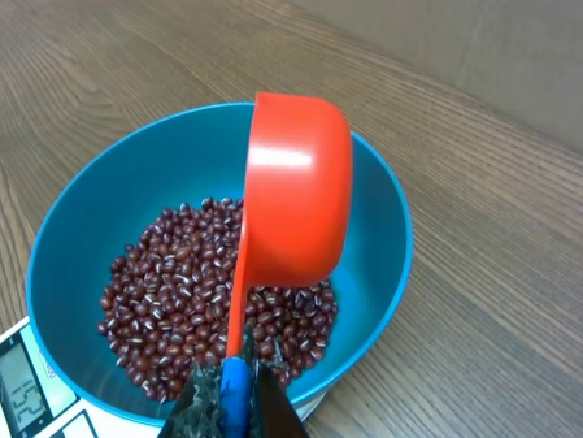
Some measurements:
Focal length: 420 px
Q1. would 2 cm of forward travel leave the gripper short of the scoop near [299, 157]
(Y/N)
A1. Y

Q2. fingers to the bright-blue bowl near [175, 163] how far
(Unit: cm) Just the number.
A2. 17.7

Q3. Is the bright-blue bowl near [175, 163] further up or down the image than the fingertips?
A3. up

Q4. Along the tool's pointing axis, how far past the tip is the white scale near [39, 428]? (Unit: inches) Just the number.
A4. 3.5

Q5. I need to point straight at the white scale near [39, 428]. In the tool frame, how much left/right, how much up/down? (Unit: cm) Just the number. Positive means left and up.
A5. 11.2, -11.9

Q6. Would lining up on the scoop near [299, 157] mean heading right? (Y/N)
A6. Y

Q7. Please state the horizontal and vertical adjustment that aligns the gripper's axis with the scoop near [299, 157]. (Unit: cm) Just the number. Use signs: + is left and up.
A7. -1.4, 4.2

